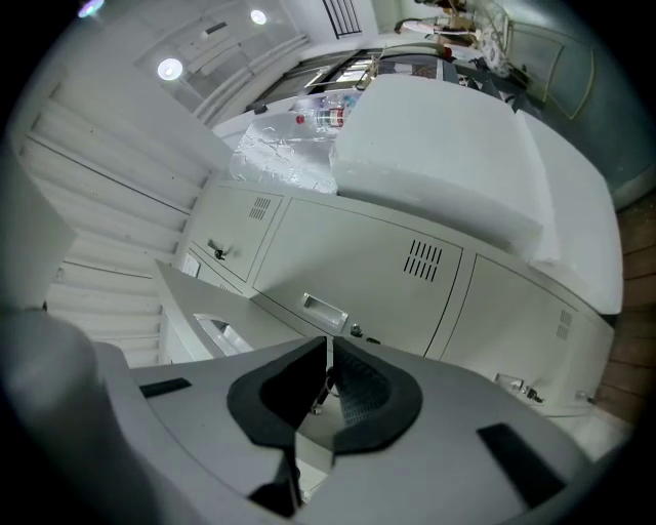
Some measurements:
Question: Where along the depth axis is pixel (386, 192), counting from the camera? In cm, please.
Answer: 31.9 centimeters

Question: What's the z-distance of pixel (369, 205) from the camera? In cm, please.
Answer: 32.2 centimeters

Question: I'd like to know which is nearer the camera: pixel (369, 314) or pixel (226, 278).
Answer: pixel (369, 314)

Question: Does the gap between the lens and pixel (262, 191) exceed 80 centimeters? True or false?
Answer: false

